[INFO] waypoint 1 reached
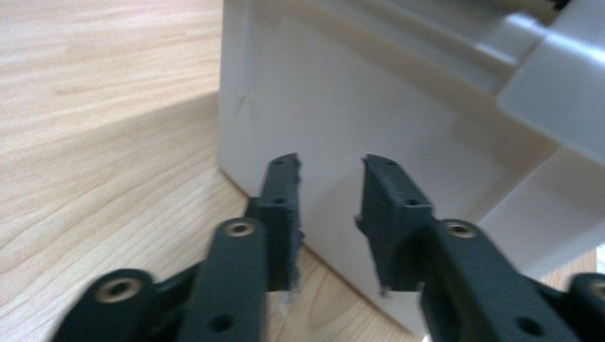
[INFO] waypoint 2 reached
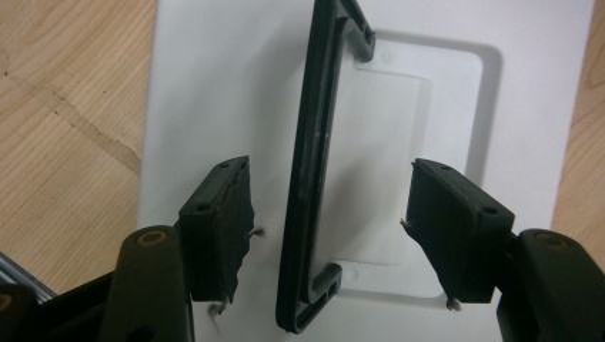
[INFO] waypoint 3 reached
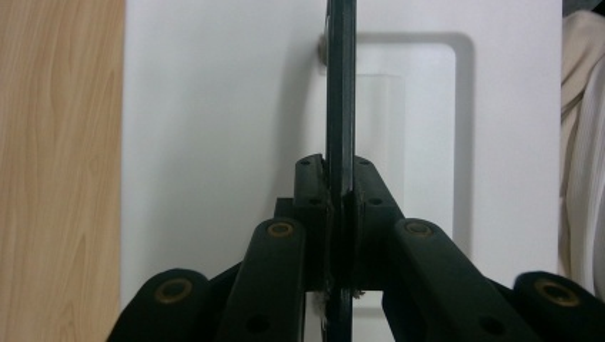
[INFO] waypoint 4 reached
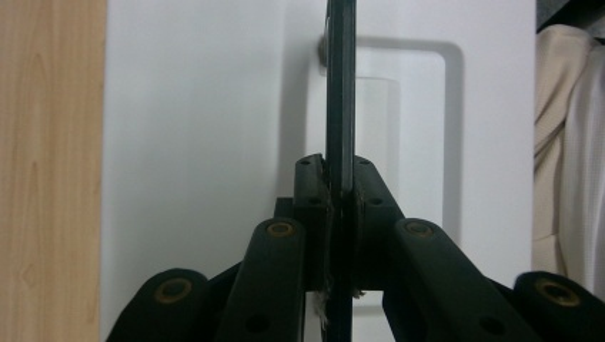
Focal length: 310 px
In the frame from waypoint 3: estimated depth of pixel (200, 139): 17.5 cm
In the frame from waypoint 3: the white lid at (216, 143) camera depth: 17.6 cm
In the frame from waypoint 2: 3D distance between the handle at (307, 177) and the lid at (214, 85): 8.6 cm
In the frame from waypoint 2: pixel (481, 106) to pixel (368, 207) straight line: 7.0 cm
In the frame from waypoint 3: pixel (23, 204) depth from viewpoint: 33.2 cm
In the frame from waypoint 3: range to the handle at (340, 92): 8.7 cm
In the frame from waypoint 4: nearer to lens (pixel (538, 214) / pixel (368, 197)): pixel (368, 197)
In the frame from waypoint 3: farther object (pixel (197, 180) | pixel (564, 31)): pixel (564, 31)
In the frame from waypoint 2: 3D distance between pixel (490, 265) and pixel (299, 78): 11.0 cm
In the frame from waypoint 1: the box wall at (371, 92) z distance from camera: 10.4 cm
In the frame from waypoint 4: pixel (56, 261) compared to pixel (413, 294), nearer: pixel (413, 294)
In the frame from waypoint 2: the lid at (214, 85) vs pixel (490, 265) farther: the lid at (214, 85)
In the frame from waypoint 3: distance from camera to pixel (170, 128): 17.4 cm
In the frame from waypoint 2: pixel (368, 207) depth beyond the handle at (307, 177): 5.6 cm
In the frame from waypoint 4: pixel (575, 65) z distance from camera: 30.7 cm
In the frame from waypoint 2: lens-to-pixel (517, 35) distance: 13.9 cm
